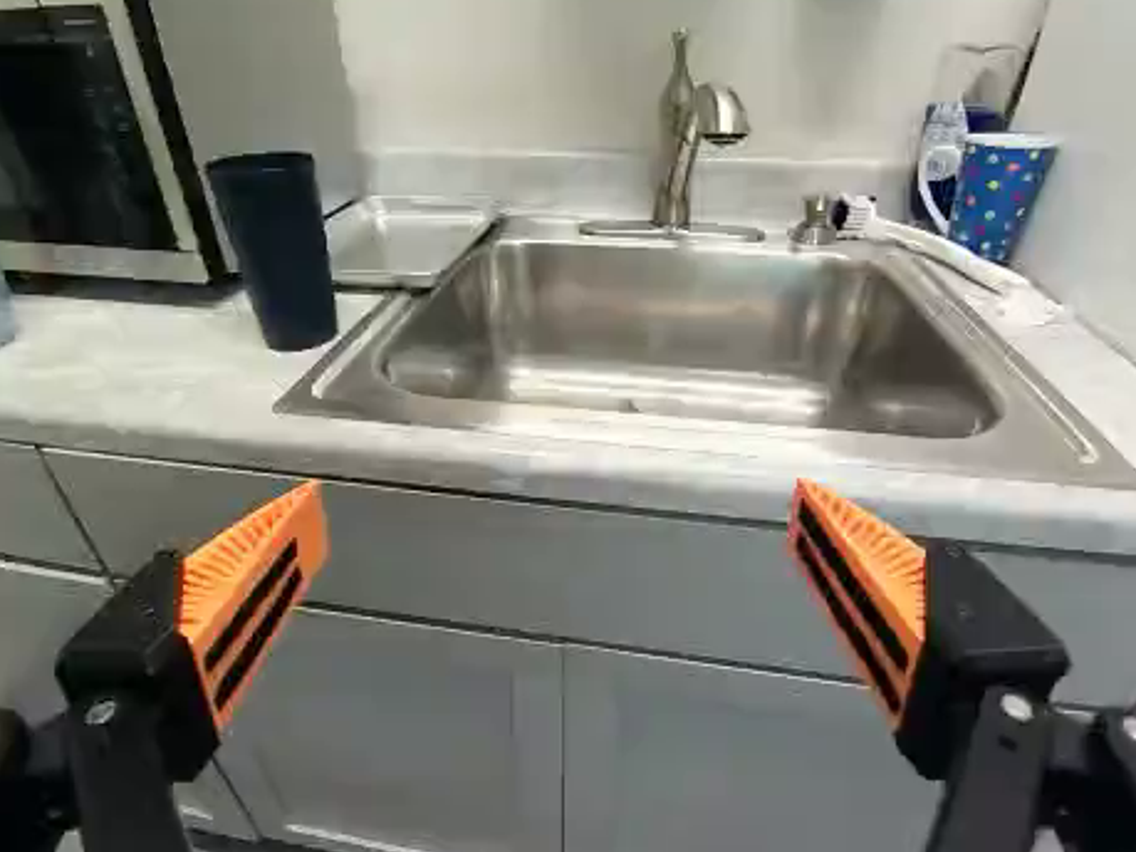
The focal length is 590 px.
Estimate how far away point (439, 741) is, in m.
0.64
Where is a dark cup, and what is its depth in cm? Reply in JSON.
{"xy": [268, 196], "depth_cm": 48.9}
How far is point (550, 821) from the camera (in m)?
0.68
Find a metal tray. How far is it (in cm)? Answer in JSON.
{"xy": [394, 241], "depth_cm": 81.5}
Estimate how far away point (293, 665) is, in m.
0.62
